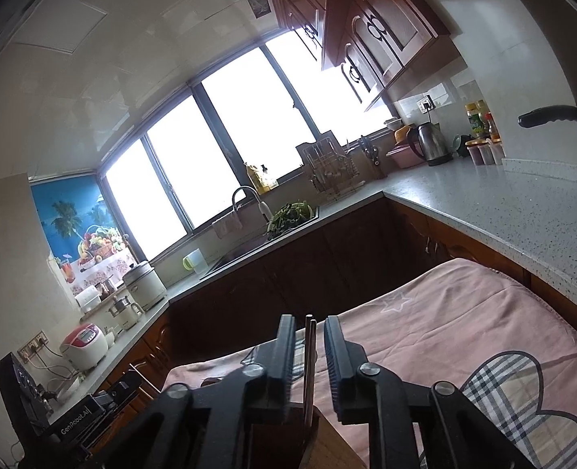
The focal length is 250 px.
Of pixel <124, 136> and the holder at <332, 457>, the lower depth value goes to the holder at <332, 457>.
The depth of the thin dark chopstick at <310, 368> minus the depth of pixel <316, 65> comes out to -1.43 m.
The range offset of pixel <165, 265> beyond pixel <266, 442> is 1.92 m.
